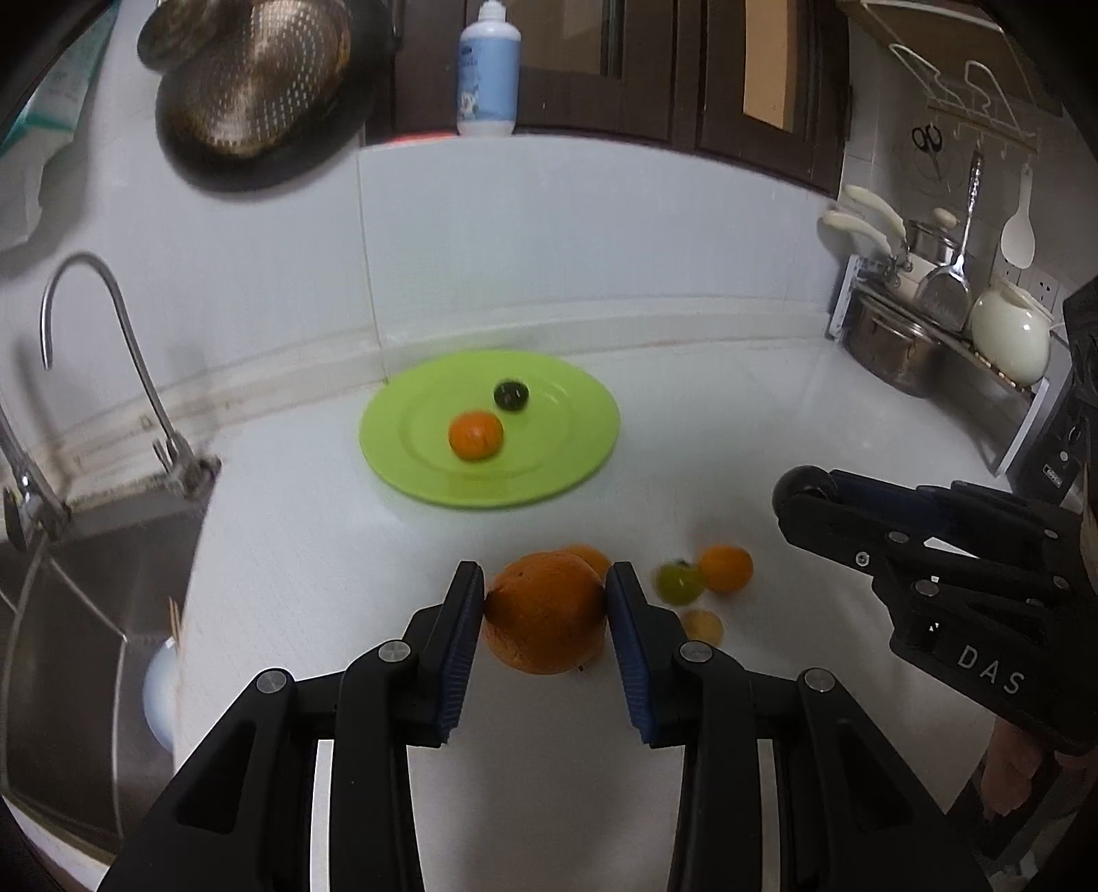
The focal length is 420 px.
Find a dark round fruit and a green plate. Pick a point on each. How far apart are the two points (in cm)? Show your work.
Dark round fruit: at (512, 394), depth: about 35.9 cm
Green plate: at (558, 441), depth: about 34.1 cm
Offset in the image plane: about 5.6 cm
Depth offset = 35.9 - 34.1 = 1.8 cm
Straight-line distance = sqrt(offset in the image plane^2 + depth offset^2) = sqrt(5.6^2 + 1.8^2) = 5.9 cm
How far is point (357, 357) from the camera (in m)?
0.39
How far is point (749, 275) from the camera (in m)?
0.50
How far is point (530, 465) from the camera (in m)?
0.32
